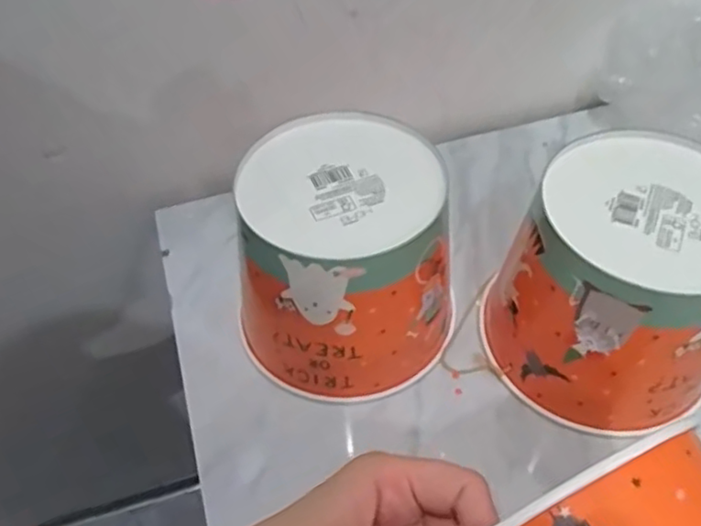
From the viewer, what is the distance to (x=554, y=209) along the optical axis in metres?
0.382

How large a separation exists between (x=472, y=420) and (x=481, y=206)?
0.209 m

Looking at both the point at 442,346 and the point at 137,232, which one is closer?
the point at 442,346

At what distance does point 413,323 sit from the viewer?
0.418 m

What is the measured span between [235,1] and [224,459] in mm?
322

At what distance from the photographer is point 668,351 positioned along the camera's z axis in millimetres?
372

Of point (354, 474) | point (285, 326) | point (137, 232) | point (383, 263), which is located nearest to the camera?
point (354, 474)

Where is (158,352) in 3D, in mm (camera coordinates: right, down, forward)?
(-220, 103, 743)

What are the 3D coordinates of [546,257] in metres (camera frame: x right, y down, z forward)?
(0.115, -0.003, 0.385)

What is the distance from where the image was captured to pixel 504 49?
0.570 metres

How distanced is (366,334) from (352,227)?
6.8cm

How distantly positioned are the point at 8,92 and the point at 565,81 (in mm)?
476

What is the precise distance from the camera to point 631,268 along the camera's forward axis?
1.165ft

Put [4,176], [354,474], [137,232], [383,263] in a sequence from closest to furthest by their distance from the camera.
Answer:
1. [354,474]
2. [383,263]
3. [4,176]
4. [137,232]

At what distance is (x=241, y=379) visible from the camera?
1.491 ft

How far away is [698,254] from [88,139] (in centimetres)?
44.6

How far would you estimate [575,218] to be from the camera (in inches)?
14.90

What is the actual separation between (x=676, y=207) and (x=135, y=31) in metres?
0.378

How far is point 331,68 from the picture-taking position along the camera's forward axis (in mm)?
537

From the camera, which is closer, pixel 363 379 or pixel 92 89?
pixel 363 379

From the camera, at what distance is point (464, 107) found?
604 mm

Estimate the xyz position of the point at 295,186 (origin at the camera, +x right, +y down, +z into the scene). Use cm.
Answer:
(-3.5, -4.8, 40.8)

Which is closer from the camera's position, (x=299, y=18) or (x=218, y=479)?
(x=218, y=479)
